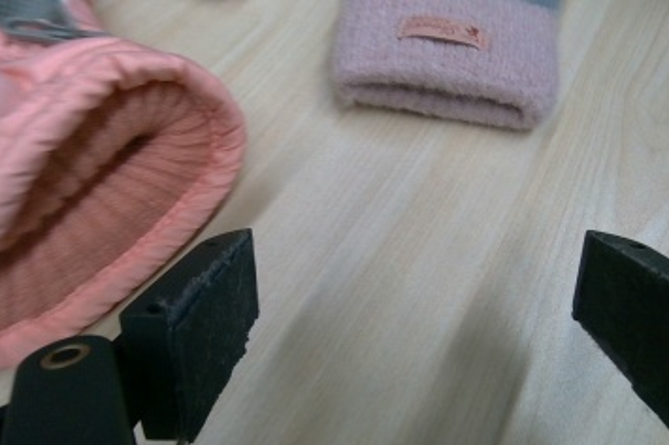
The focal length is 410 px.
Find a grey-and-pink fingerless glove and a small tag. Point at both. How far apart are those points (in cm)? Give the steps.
Grey-and-pink fingerless glove: pixel (449, 59), depth ~ 13.6 cm
Small tag: pixel (440, 29), depth ~ 14.0 cm
Gap across the image ~ 1.2 cm
Depth gap = 14.0 - 13.6 = 0.4 cm
Straight-line distance = sqrt(gap across the image**2 + depth gap**2) = sqrt(1.2**2 + 0.4**2) = 1.3 cm
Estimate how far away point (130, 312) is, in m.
0.061
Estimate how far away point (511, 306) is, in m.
0.123
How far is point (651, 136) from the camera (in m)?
0.150
